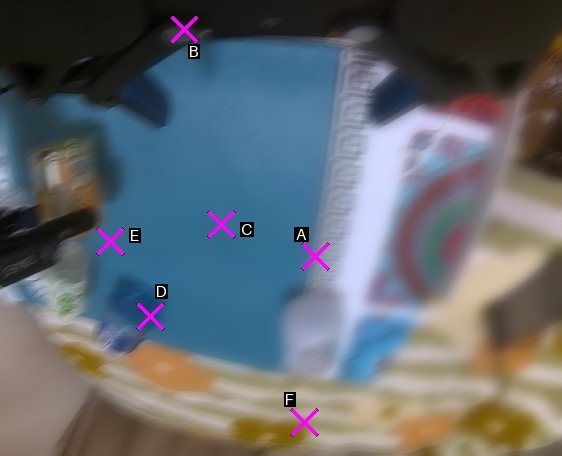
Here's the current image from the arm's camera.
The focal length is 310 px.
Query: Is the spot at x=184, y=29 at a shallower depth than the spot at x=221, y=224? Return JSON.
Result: {"value": true}
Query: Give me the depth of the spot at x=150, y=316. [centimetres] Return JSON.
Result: {"value_cm": 31.3}
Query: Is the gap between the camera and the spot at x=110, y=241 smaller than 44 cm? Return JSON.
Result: {"value": true}
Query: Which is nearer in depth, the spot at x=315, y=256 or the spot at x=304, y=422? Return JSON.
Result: {"value": "spot at x=315, y=256"}
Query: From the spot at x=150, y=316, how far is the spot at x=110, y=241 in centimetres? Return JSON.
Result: {"value_cm": 9.4}
